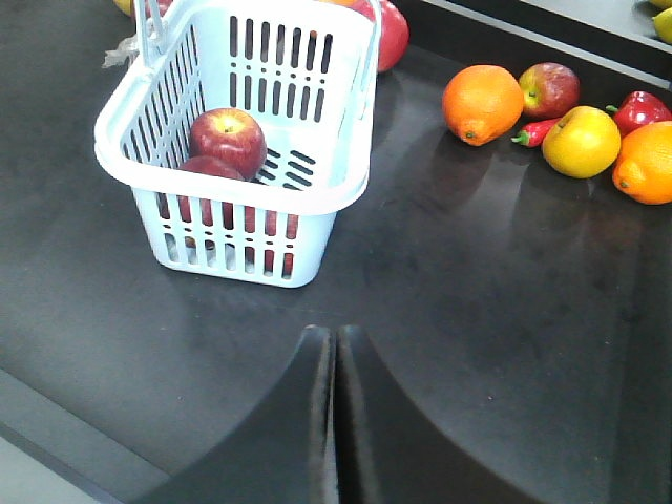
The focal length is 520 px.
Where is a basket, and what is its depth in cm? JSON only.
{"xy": [316, 201], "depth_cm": 35.7}
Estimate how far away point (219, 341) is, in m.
0.445
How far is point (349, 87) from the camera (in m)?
0.553
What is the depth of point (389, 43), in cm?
67.2
